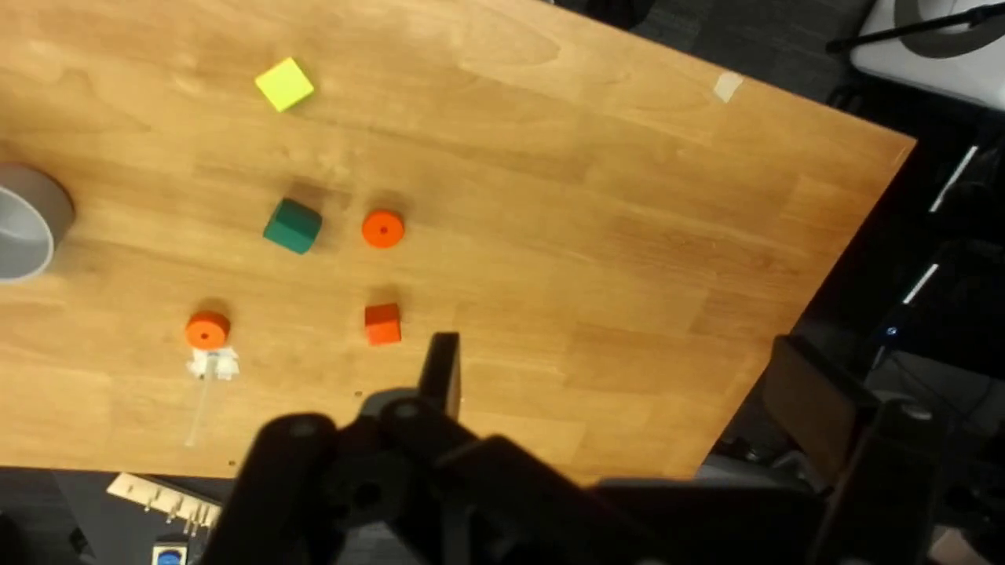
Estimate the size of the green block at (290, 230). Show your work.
Actual size ≈ 4.0 cm
Edges: (283, 246), (304, 206)
Size in the image = sqrt((304 - 283)^2 + (246 - 206)^2) = 45 px
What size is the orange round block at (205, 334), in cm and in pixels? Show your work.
Actual size ≈ 3.9 cm
Edges: (203, 349), (210, 311)
Size in the image = sqrt((210 - 203)^2 + (349 - 311)^2) = 39 px
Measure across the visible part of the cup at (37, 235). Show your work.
Actual size ≈ 8.3 cm
Edges: (37, 170), (37, 274)
Size in the image = 274 - 170 = 104 px
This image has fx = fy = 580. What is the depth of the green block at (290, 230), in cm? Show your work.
Distance from the camera = focal length * actual size / size in the image = 580 * 4.0 / 45 = 51.6 cm
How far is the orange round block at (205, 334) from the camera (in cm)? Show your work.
Distance from the camera = focal length * actual size / size in the image = 580 * 3.9 / 39 = 58.0 cm
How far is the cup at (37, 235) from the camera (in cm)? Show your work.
Distance from the camera = focal length * actual size / size in the image = 580 * 8.3 / 104 = 46.3 cm
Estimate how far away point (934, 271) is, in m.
1.057
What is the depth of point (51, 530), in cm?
165.9
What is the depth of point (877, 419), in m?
0.112
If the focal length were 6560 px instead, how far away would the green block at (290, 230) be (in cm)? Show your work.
Distance from the camera = focal length * actual size / size in the image = 6560 * 4.0 / 45 = 583.1 cm
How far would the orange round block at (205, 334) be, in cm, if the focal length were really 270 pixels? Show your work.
Distance from the camera = focal length * actual size / size in the image = 270 * 3.9 / 39 = 27.0 cm
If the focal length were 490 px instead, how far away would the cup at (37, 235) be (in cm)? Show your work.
Distance from the camera = focal length * actual size / size in the image = 490 * 8.3 / 104 = 39.1 cm
